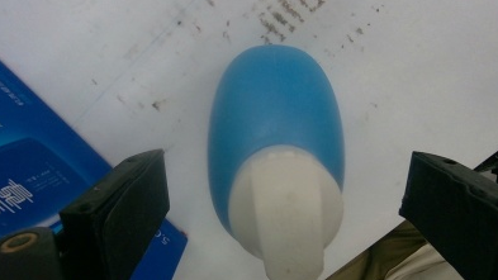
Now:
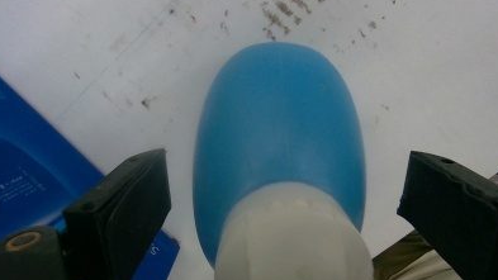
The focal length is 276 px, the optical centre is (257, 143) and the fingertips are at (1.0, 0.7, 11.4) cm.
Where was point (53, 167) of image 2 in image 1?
[74, 164]
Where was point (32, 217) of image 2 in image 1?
[59, 205]
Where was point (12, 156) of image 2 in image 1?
[40, 153]
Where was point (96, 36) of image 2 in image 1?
[112, 46]
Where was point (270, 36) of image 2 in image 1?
[268, 43]
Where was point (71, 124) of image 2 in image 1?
[88, 126]
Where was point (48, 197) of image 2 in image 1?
[72, 189]
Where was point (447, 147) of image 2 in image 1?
[433, 141]
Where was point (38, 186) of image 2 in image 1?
[63, 179]
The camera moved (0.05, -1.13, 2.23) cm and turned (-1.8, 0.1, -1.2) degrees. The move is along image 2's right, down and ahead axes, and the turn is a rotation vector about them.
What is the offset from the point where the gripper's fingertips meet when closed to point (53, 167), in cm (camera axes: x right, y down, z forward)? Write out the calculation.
Same point in image 1: (74, 164)
Lens distortion: small
With the camera's turn undone = (74, 164) rotated by (1.8, -0.1, 1.2) degrees = (73, 151)
Parallax in x = 73 - 53 = 20 px
Pixels from centre = 73 - 257 = -184 px
Depth = (focal length * move right - pixels from centre * move ahead) / parallax = (276 * 0.05 - (-184) * 2.23) / 20 = (13.8 - (-410.32)) / 20 = 424.12 / 20 = 21.2 cm
Right of the camera = (x - centre x) * depth / focal length = (53 - 257) * 21.2 / 276 = -15.7 cm
Down from the camera = (y - centre y) * depth / focal length = (167 - 143) * 21.2 / 276 = 1.8 cm
From the fingertips = (right, down, depth) - fingertips = (-15.7, 1.8, 21.2) - (1.0, 0.7, 11.4) = (-16.7, 1.1, 9.8) cm
Between the fingers? no
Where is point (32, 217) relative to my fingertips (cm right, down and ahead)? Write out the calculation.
Same point in image 1: (59, 205)
Lens distortion: small
With the camera's turn undone = (59, 205) rotated by (1.8, -0.1, 1.2) degrees = (58, 192)
Parallax in x = 58 - 32 = 26 px
Pixels from centre = 58 - 257 = -199 px
Depth = (focal length * move right - pixels from centre * move ahead) / parallax = (276 * 0.05 - (-199) * 2.23) / 26 = (13.8 - (-443.77)) / 26 = 457.57 / 26 = 17.6 cm
Right of the camera ≈ -14.5 cm
Down from the camera ≈ 4.8 cm
From the fingertips = (right, down, depth) - fingertips = (-14.5, 4.8, 17.6) - (1.0, 0.7, 11.4) = (-15.5, 4.1, 6.2) cm
Between the fingers? no
